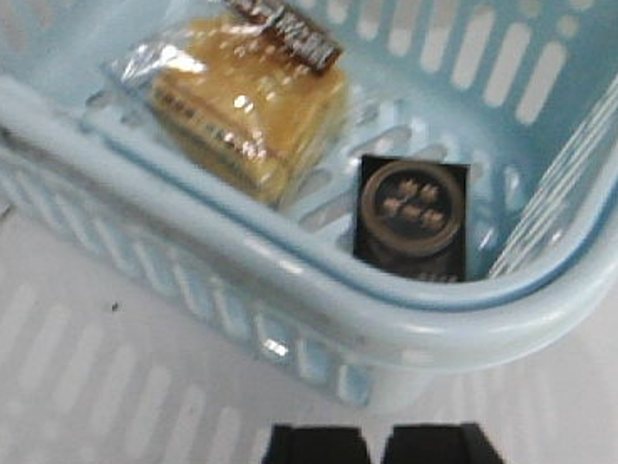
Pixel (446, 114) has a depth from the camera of 44.4 centimeters.
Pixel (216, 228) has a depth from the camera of 21.3 centimeters.
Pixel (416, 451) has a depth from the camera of 10.6 centimeters.
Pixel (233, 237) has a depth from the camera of 21.2 centimeters.
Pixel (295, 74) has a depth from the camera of 40.0 centimeters.
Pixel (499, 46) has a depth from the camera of 39.4 centimeters.
